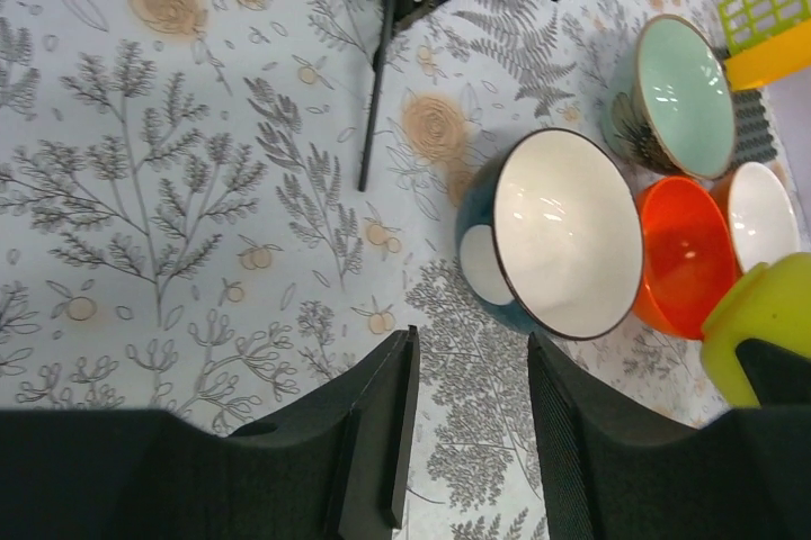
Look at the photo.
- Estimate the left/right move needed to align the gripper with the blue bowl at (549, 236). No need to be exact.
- 2in to the right
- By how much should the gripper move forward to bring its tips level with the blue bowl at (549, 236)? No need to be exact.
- 6in
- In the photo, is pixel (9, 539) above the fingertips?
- no
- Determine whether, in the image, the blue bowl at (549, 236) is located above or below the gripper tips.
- above
